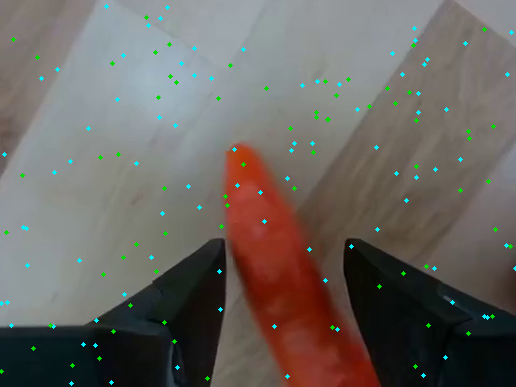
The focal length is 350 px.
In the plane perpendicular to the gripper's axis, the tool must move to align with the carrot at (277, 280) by 0.3 cm left and 0.1 cm down.
